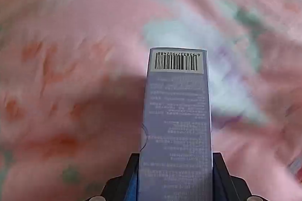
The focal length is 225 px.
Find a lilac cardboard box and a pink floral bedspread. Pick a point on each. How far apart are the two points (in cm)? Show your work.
Lilac cardboard box: at (176, 139), depth ≈ 10.7 cm
Pink floral bedspread: at (45, 67), depth ≈ 13.8 cm
Difference across the image ≈ 10.1 cm
Depth difference = 13.8 − 10.7 = 3.1 cm
Straight-line distance = √(difference across the image² + depth difference²) = √(10.1² + 3.1²) = 10.6 cm
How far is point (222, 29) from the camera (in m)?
0.221
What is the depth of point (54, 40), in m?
0.144
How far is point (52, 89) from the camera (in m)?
0.137
